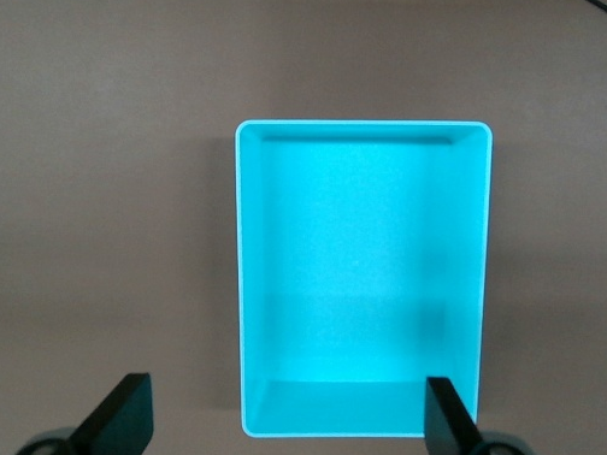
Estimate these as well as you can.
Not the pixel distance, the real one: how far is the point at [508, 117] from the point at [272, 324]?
35.9 centimetres.
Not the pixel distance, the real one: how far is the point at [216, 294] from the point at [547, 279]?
38.7 centimetres.
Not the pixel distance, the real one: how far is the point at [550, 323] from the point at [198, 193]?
43.9 centimetres.
